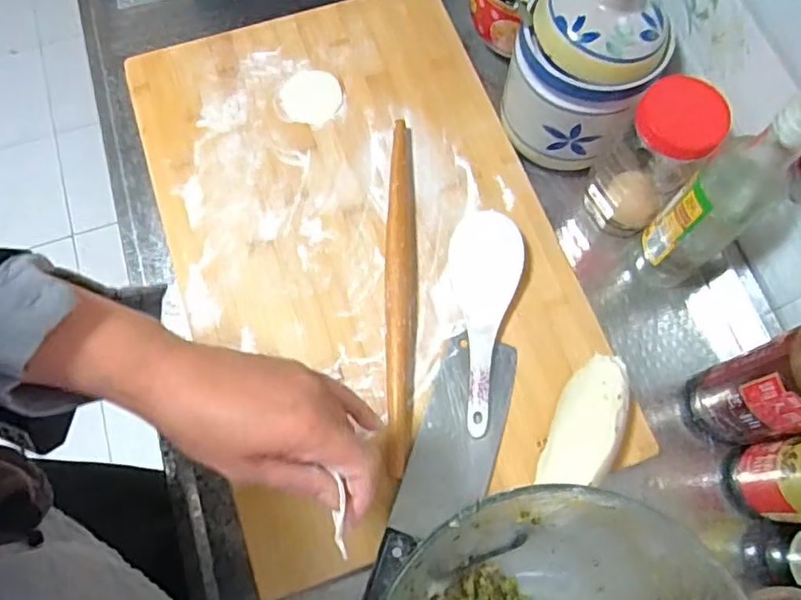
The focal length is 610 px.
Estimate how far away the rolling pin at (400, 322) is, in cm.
56.0
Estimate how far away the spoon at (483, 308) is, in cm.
54.6
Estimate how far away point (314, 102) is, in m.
0.642
